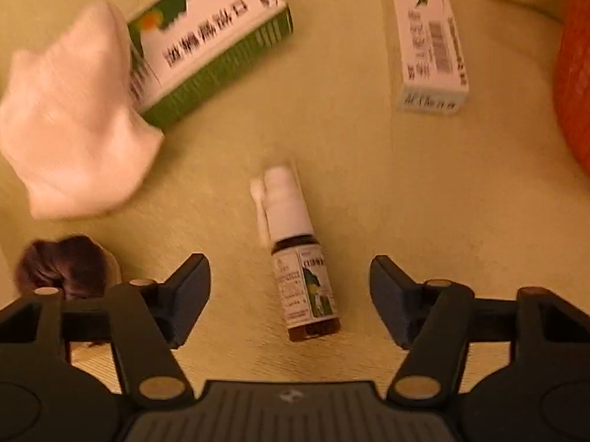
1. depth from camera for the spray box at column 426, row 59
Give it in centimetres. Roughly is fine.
23 centimetres
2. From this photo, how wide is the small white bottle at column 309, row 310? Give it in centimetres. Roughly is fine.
2 centimetres
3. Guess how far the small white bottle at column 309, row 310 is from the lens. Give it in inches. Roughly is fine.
7 inches
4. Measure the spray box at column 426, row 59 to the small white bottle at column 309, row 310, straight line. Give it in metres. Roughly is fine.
0.15 metres
